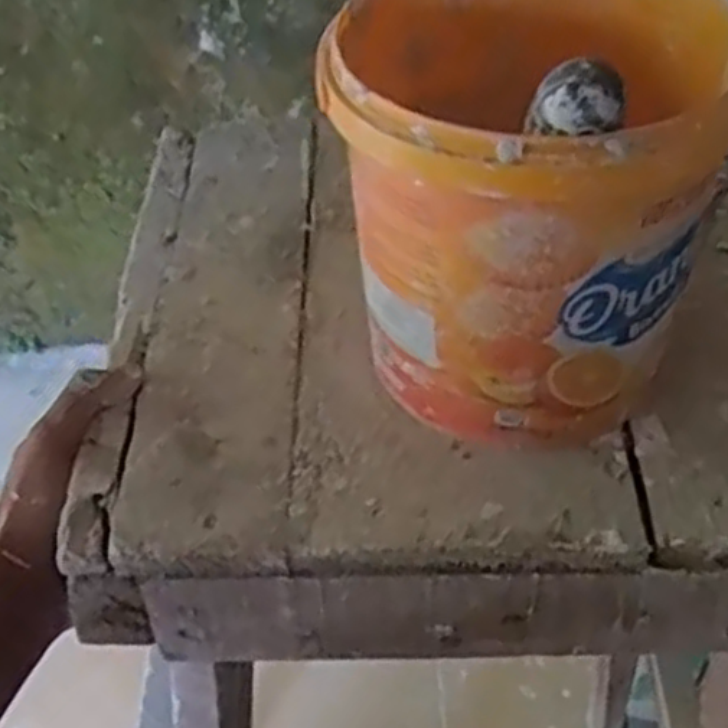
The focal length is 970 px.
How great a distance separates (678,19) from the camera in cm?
41.8

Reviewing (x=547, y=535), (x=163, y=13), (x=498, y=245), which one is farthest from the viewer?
(x=163, y=13)

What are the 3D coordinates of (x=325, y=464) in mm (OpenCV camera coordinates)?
(-17, 45, 435)

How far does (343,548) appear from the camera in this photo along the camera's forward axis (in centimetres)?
40.2

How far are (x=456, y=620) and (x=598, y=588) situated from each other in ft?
0.21

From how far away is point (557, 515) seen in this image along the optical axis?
0.41 metres

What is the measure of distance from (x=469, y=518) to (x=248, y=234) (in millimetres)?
228

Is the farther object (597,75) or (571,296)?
(571,296)

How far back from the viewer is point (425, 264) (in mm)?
374

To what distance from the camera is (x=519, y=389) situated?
0.41 metres

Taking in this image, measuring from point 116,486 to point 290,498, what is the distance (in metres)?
0.08

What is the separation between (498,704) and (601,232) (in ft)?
4.30

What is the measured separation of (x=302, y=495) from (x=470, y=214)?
0.15 meters

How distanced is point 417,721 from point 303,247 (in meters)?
1.16

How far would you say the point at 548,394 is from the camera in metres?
0.41

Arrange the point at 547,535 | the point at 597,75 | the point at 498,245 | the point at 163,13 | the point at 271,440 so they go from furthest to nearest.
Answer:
the point at 163,13 > the point at 271,440 > the point at 547,535 > the point at 498,245 > the point at 597,75

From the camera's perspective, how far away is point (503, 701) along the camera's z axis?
1.51m

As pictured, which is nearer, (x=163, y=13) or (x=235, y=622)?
(x=235, y=622)

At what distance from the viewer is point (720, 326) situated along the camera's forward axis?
0.48 m

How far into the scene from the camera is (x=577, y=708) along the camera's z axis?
1488mm

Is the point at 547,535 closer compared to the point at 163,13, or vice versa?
the point at 547,535

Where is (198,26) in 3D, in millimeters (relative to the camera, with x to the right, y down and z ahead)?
(-263, -537, 1568)

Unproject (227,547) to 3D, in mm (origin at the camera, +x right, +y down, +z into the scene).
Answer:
(-57, 76, 404)
